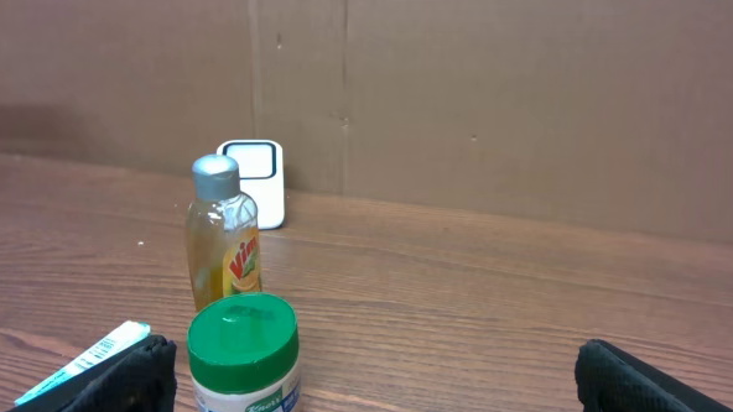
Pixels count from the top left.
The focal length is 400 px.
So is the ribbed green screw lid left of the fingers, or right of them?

Left, that's it.

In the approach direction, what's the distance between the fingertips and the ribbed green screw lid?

4.8 in in the pointing direction.

